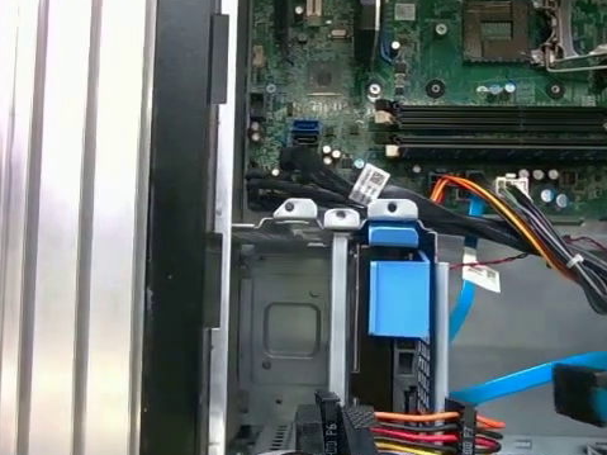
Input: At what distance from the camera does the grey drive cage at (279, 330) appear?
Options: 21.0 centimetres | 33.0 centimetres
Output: 33.0 centimetres
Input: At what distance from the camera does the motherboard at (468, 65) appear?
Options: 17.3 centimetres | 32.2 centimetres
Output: 32.2 centimetres
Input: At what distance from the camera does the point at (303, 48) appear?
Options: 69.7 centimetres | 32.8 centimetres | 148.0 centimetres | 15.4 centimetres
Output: 32.8 centimetres
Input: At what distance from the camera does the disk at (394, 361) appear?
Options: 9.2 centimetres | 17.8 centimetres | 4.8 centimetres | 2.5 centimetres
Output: 17.8 centimetres
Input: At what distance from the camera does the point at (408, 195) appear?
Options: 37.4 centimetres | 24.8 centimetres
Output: 24.8 centimetres
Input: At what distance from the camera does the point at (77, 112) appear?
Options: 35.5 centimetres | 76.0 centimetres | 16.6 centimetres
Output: 35.5 centimetres
